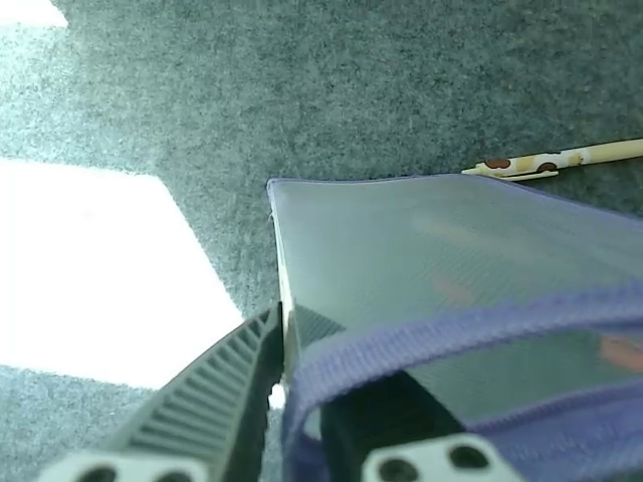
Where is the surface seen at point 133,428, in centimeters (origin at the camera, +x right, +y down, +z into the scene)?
(-3.5, 3.5, 8.6)

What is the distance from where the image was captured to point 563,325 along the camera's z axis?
0.11 meters

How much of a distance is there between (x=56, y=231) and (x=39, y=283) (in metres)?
0.04

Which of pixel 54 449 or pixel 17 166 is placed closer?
pixel 54 449

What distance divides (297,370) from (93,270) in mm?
232

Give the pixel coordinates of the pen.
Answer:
(563, 158)

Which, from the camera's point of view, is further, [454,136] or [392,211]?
[454,136]

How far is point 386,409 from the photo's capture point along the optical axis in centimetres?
9.3

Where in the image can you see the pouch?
(432,271)

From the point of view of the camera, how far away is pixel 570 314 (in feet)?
0.37

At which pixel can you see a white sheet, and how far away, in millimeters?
(90, 271), 290 millimeters

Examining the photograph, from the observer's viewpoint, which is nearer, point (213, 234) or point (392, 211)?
point (392, 211)

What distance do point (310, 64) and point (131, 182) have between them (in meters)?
0.14

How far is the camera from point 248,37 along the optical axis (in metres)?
0.31

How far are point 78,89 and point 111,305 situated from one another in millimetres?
146

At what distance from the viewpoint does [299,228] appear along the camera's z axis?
0.705 ft

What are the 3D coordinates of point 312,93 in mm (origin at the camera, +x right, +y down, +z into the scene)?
(-5, -97, 300)

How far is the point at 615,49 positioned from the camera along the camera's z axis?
11.67 inches

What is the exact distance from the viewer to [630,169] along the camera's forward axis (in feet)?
0.94

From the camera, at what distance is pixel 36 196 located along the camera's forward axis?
0.30 m
